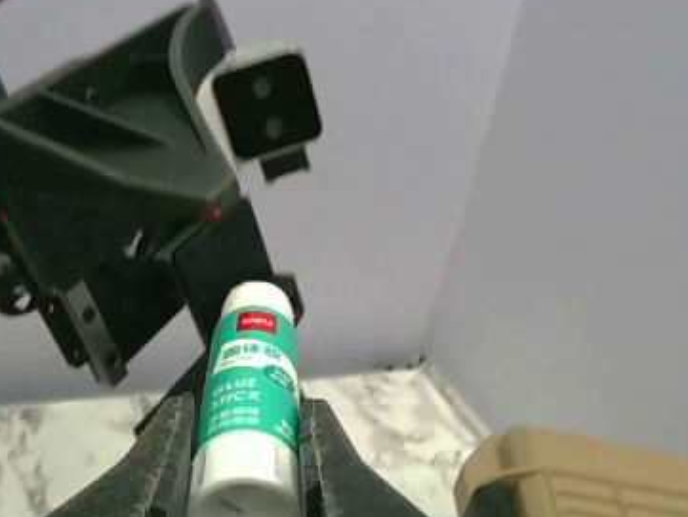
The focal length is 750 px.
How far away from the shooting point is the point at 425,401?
2.981 ft

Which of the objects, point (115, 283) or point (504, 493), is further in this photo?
point (504, 493)

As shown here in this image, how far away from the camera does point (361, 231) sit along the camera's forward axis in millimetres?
888

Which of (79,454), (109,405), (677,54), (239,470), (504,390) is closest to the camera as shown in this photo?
(239,470)

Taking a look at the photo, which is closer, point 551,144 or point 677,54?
point 677,54

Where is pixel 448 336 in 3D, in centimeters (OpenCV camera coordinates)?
(13.4, 10.2, 97.1)

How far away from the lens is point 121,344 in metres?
0.273

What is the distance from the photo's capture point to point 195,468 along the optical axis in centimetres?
11.8

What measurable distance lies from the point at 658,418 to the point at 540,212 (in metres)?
0.245

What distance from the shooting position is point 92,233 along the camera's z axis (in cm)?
24.3

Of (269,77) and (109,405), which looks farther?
(109,405)

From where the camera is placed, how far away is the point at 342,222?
2.856ft

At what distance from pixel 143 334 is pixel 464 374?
71.3 centimetres

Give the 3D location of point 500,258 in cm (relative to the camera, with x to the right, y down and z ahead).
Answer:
(17.8, 0.1, 87.4)

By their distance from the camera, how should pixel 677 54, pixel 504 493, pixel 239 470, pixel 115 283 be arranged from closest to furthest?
pixel 239 470 < pixel 115 283 < pixel 504 493 < pixel 677 54

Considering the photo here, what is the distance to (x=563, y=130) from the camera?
777 millimetres

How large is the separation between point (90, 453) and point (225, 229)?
0.506 m

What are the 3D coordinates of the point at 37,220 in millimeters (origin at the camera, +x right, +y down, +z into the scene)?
(-94, -12, 225)

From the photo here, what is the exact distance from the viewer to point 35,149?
19.5 centimetres

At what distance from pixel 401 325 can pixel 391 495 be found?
2.961 ft

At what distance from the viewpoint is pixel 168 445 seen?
4.43 inches

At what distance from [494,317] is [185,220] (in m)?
0.645

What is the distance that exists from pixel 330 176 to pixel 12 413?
423 millimetres
